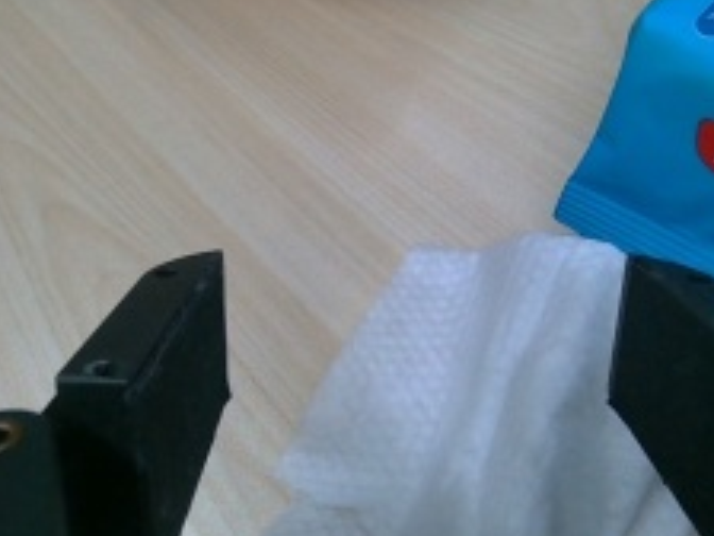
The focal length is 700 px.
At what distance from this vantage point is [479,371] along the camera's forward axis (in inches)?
5.71

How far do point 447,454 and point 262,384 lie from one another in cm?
5.3

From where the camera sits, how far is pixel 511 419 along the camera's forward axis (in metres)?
0.131

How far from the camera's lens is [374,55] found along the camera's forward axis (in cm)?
23.0

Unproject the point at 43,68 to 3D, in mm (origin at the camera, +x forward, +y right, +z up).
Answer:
(251, -115, 73)

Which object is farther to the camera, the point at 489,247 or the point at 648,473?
the point at 489,247

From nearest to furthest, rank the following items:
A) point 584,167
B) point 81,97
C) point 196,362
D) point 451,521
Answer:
point 196,362, point 451,521, point 584,167, point 81,97

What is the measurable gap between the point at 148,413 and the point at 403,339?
99mm

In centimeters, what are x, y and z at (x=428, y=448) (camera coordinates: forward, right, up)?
(15.0, 1.5, -3.9)

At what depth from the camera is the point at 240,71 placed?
23.5cm

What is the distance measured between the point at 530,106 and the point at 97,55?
15.6 cm

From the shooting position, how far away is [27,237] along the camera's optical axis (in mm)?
208

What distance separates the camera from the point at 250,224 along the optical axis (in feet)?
0.653

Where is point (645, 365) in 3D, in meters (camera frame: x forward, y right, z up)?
(0.091, 0.038, -0.013)

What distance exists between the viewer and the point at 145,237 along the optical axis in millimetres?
202

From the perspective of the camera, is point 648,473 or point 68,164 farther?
point 68,164

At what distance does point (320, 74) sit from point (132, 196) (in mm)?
73

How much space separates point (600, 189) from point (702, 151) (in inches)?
0.95

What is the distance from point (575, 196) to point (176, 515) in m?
0.113

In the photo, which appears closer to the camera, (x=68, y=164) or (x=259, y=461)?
(x=259, y=461)

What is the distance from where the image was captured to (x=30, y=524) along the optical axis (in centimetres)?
5.5

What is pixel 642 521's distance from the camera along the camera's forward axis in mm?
136

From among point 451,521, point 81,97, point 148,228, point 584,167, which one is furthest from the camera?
point 81,97
